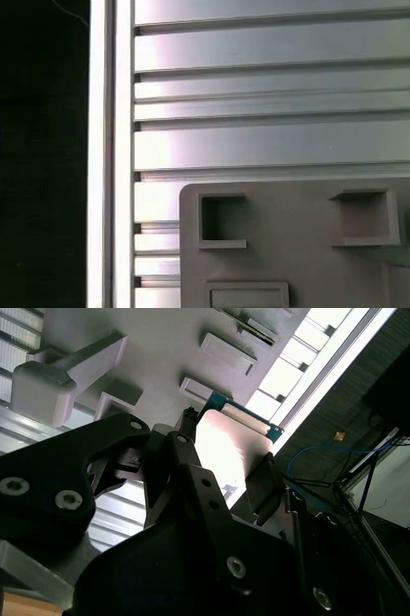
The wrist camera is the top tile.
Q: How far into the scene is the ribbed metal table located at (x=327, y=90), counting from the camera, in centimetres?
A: 32.1 centimetres
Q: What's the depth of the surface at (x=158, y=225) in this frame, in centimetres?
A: 31.1 centimetres
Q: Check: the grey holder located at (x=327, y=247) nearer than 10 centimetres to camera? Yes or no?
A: no
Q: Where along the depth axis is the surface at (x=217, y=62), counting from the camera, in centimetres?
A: 33.2 centimetres
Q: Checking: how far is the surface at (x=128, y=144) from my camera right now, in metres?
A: 0.322 metres
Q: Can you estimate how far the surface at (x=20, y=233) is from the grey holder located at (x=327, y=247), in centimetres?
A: 108.8 centimetres
